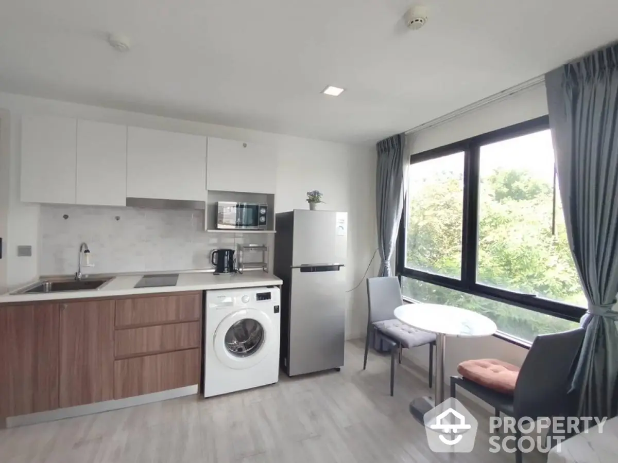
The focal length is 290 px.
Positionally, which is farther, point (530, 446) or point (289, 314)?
point (289, 314)

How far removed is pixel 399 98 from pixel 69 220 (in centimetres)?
298

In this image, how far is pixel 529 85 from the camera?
81.1 inches

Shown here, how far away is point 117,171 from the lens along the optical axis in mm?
2408

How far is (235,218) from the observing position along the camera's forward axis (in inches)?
111

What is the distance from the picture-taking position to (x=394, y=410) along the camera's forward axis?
2324 mm

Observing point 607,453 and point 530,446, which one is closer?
point 607,453

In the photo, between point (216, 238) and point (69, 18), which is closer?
point (69, 18)

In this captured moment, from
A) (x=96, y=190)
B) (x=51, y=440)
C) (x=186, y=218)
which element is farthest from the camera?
(x=186, y=218)

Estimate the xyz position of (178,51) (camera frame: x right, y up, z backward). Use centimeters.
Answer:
(-77, 107, -174)

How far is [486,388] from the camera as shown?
5.98ft

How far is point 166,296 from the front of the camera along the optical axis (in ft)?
7.55

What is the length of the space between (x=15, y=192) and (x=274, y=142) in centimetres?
230

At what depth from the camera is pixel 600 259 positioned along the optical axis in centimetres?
168

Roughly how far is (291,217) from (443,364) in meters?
1.69

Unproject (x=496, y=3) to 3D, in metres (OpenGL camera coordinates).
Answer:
(0.85, 1.03, -1.32)

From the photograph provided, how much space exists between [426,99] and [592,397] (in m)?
2.22

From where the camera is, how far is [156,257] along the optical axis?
9.26ft

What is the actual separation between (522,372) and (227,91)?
264 cm

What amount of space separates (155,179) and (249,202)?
85cm

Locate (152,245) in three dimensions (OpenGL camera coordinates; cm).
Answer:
(-149, -13, -281)

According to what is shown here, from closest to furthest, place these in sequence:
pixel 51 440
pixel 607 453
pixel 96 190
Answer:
pixel 607 453 < pixel 51 440 < pixel 96 190

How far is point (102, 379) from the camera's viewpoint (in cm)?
216
